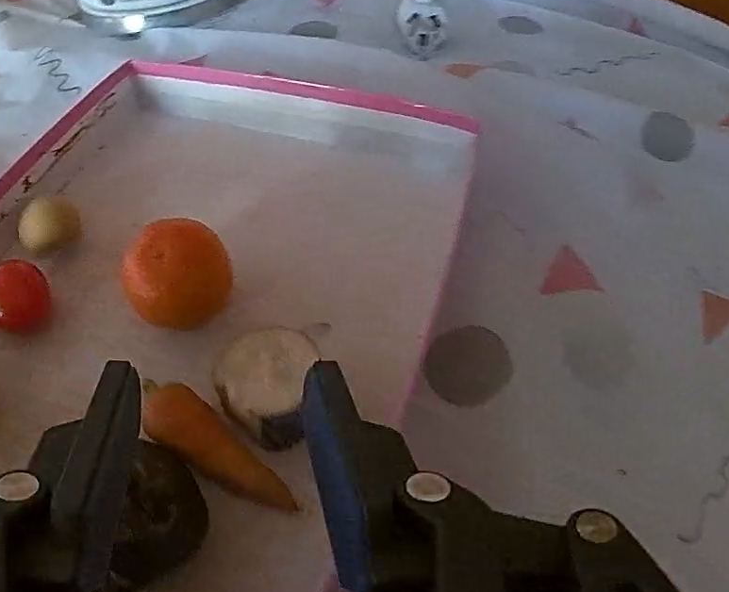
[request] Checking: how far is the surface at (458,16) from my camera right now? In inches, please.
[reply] 14.0
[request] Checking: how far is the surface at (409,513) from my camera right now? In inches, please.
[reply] 3.1
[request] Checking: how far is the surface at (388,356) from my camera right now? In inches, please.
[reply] 7.9
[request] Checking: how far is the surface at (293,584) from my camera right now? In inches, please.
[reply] 6.0
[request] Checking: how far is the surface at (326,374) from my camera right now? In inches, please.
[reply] 4.5
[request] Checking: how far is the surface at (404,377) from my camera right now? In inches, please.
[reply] 7.7
